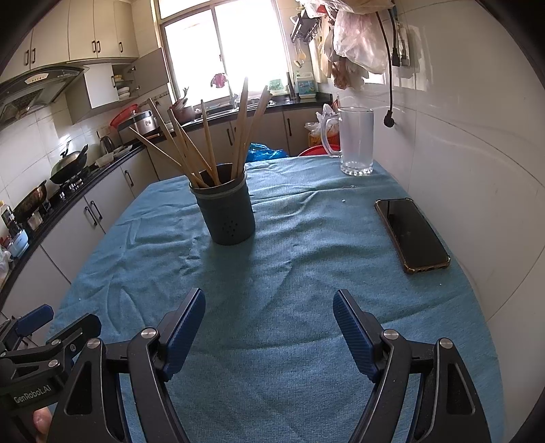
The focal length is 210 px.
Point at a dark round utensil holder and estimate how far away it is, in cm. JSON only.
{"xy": [226, 205], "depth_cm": 27.1}
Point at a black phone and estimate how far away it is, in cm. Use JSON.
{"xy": [421, 251], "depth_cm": 23.0}
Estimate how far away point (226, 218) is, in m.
0.284
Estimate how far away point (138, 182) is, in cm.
127.7
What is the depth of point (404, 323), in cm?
17.3
